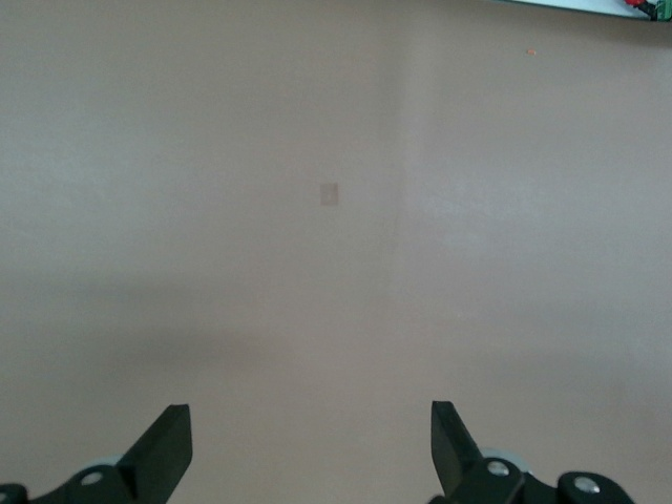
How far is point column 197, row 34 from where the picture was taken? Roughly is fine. About 522 mm.
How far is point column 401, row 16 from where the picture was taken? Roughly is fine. About 538 mm.
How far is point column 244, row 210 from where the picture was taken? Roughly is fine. About 539 mm.
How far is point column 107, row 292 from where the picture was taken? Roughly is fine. About 533 mm.
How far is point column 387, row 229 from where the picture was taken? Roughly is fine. About 553 mm.
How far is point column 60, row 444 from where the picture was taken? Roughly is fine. About 540 mm.
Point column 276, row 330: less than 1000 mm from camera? yes
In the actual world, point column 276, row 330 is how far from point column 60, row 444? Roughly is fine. It's about 327 mm.
